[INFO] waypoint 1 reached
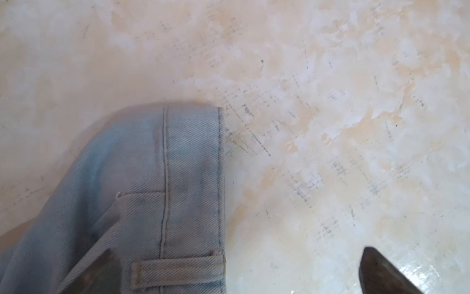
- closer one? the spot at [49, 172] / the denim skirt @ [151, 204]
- the denim skirt @ [151, 204]
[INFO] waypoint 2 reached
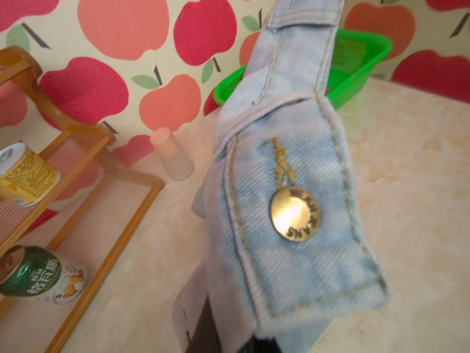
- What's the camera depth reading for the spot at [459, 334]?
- about 231 mm
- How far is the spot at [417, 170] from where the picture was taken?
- about 353 mm
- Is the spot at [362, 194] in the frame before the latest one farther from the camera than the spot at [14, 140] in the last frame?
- nope
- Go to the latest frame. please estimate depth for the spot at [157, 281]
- about 347 mm
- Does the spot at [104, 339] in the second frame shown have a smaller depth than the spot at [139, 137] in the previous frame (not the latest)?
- nope
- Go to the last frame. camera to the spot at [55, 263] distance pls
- about 307 mm
